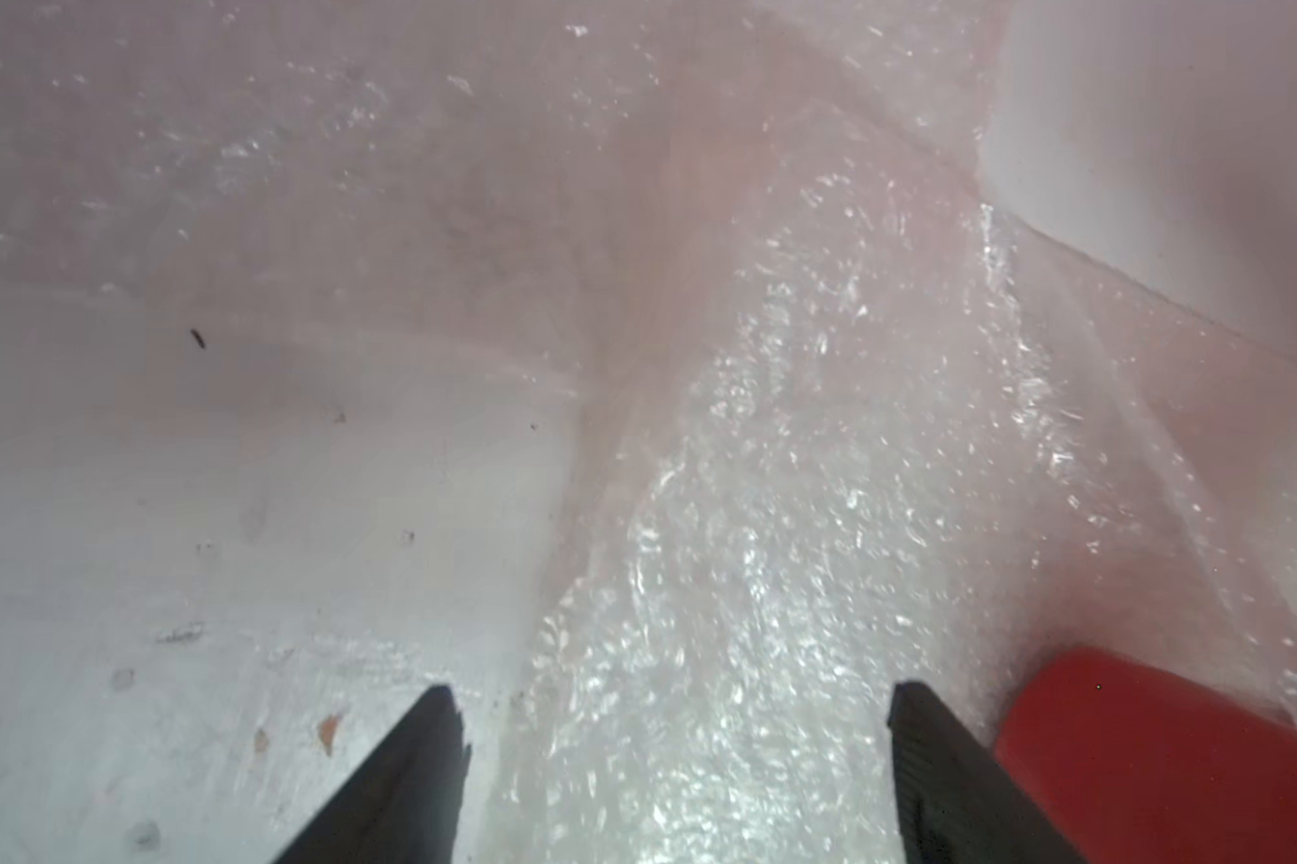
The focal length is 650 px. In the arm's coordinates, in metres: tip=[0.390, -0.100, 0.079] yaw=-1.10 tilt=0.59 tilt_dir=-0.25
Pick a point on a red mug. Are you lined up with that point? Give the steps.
Red mug: at (1168, 790)
Going straight down, the gripper lands at: (563, 579)
Gap right in the image ~ 0.140 m
Gap up in the image ~ -0.054 m
Image right, in the arm's axes = (cos(yaw), sin(yaw)) = (cos(-1.10), sin(-1.10)) = (0.454, -0.891)
Image up, in the arm's axes = (-sin(yaw), cos(yaw)) = (0.891, 0.454)
Move = gap right * image right + gap up * image up = 0.140 * (0.454, -0.891) + (-0.054) * (0.891, 0.454) = (0.015, -0.149) m
Goal = tip + move = (0.390, -0.100) + (0.015, -0.149) = (0.405, -0.249) m
Length of the move = sqrt(0.015**2 + (-0.149)**2) = 0.150 m
Lined up (within 0.02 m)? 0.150 >= 0.02, so no
